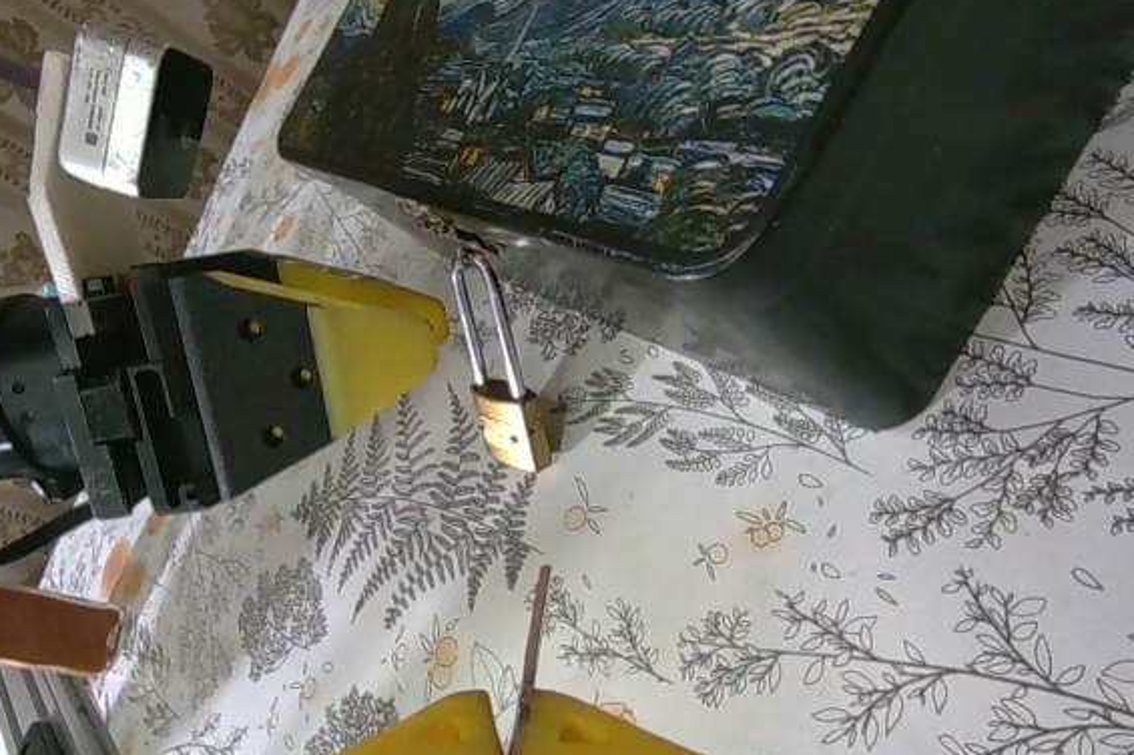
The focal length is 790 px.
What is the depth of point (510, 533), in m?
0.267
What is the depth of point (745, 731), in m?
0.188
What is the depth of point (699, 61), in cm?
15.1
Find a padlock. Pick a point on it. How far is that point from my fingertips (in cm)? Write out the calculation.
Where the fingertips would meet: at (507, 737), depth ≈ 9.3 cm
Padlock: at (512, 418), depth ≈ 25.4 cm
Forward = object depth - fingertip depth = 25.4 - 9.3 = 16.1 cm
Right of the fingertips ≈ 0.4 cm
Down from the fingertips ≈ -4.2 cm
Distance = √(forward² + right² + down²) = √(16.1² + 0.4² + (-4.2)²) = 16.6 cm
